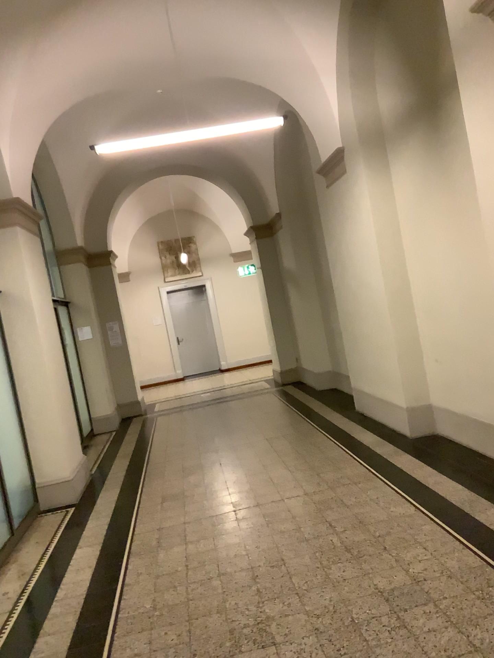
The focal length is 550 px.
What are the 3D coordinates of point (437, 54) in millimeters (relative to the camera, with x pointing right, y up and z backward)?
(1398, 1956, -4004)

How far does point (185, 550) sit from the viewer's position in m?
3.72

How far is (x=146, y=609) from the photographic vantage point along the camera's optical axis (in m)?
3.06

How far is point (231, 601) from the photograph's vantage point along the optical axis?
117 inches

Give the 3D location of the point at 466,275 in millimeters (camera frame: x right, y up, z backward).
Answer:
(1737, 370, -4336)

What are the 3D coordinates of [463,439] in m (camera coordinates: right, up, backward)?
(1.91, -1.03, -4.82)

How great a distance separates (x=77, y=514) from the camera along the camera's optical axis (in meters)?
4.90

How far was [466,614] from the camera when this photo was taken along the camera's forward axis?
253 cm

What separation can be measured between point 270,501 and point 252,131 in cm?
293

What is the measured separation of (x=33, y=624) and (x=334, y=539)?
1839mm

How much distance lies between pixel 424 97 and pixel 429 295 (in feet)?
5.36

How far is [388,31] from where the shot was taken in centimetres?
455

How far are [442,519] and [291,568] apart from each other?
3.40 ft

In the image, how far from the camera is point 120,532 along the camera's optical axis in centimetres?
425

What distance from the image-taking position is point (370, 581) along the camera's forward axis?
2.93m

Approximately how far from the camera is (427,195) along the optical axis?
4602 mm
